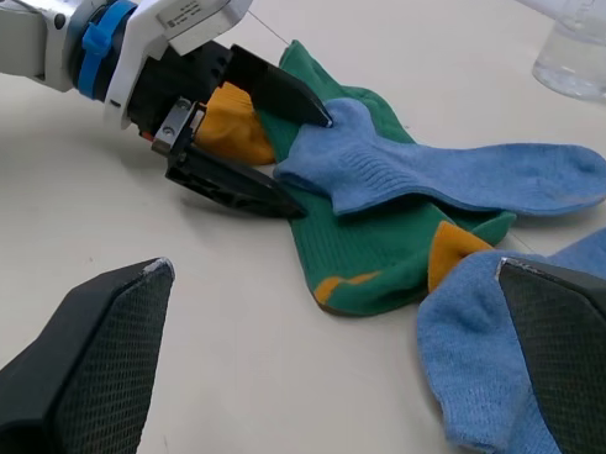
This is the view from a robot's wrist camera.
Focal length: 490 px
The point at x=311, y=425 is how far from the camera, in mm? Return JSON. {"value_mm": 180}
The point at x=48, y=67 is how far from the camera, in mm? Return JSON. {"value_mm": 247}
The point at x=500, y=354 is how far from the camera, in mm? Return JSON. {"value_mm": 190}
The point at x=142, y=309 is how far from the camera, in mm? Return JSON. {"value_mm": 84}
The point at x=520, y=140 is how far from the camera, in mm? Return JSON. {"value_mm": 359}
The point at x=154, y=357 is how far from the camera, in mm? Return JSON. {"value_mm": 91}
